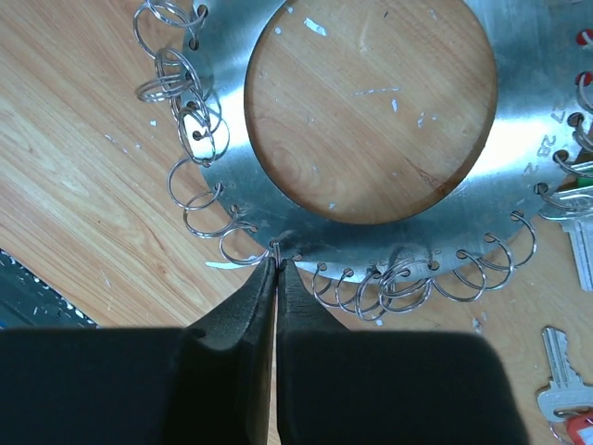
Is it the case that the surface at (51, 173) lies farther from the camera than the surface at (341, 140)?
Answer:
Yes
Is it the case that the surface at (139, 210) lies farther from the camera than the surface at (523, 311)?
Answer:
Yes
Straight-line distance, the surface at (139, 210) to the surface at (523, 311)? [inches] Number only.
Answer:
7.0
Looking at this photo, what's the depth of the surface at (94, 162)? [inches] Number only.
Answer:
6.7
